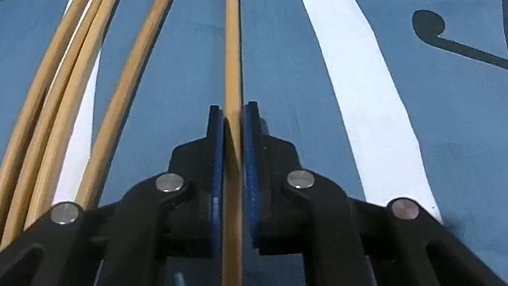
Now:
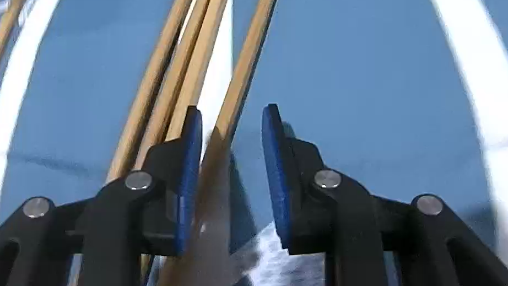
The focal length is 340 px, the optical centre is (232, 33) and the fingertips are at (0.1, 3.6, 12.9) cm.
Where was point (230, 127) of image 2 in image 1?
[92, 202]
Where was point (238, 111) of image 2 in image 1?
[98, 190]
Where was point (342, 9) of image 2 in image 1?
[216, 84]
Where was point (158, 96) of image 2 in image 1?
[21, 172]
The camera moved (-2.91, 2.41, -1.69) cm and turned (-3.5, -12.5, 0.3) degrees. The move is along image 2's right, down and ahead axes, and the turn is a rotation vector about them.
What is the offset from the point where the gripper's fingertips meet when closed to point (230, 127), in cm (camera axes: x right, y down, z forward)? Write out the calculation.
In image 1: (92, 202)
Lens distortion: too large to triangulate
Estimated depth ≈ 13.6 cm
Right of the camera = (x − centre x) × depth / focal length = (230 − 232) × 13.6 / 340 = -0.1 cm
Down from the camera = (y − centre y) × depth / focal length = (127 − 33) × 13.6 / 340 = 3.8 cm
Offset = (right, down, depth) − fingertips = (-0.1, 3.8, 13.6) − (0.1, 3.6, 12.9) = (-0.2, 0.2, 0.7) cm
Is that point where the fingertips would close? maybe
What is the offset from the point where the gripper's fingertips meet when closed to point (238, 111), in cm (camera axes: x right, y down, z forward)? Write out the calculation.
In image 1: (98, 190)
Lens distortion: too large to triangulate
Estimated depth ≈ 14.0 cm
Right of the camera = (x − centre x) × depth / focal length = (238 − 232) × 14.0 / 340 = 0.2 cm
Down from the camera = (y − centre y) × depth / focal length = (111 − 33) × 14.0 / 340 = 3.2 cm
Offset = (right, down, depth) − fingertips = (0.2, 3.2, 14.0) − (0.1, 3.6, 12.9) = (0.1, -0.4, 1.1) cm
Is that point where the fingertips would close? maybe
